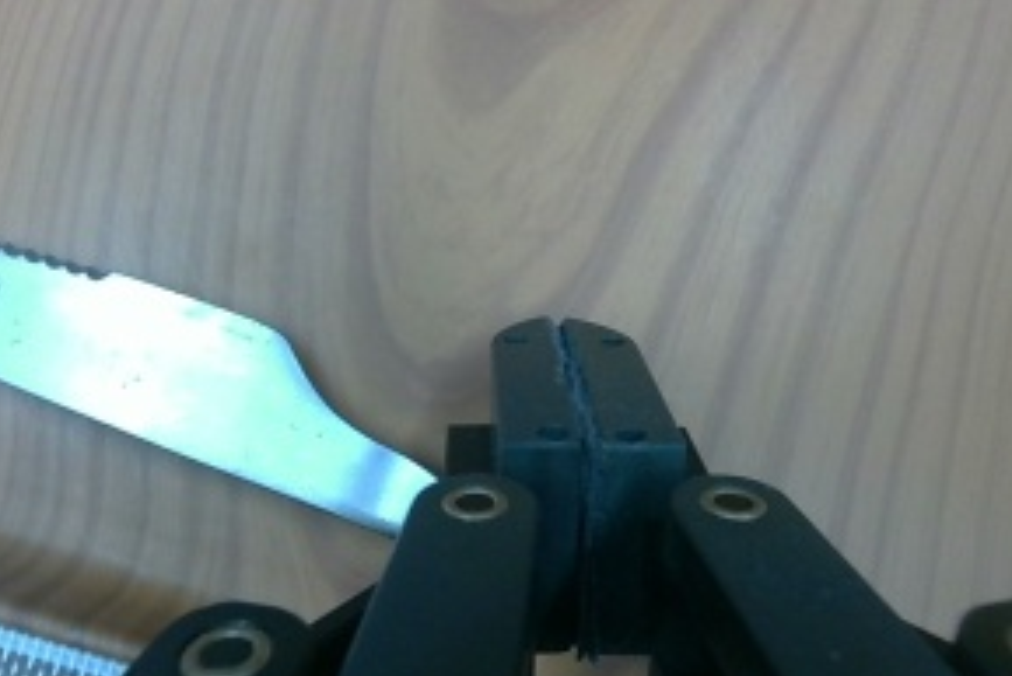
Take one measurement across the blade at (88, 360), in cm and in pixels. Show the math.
Real span ≈ 2.0 cm
Edge pixels: (70, 407), (121, 276)
Span in pixels = √((121 − 70)² + (407 − 276)²) = 141 px
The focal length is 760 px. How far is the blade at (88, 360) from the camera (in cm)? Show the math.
Depth = focal length × real span / span in pixels = 760 × 2.0 / 141 = 10.8 cm
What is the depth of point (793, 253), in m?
0.117
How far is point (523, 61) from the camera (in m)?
0.118
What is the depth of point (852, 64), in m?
0.120
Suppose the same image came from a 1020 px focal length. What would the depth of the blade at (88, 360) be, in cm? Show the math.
Depth = focal length × real span / span in pixels = 1020 × 2.0 / 141 = 14.5 cm
